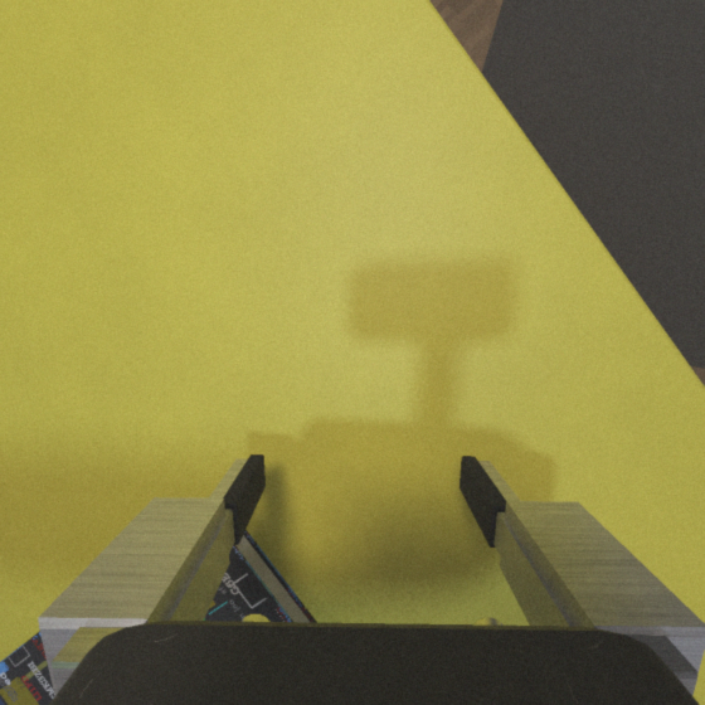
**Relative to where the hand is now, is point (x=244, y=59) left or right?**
Left

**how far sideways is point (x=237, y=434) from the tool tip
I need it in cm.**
Left by 5.3 centimeters

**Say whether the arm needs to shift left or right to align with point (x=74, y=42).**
Left

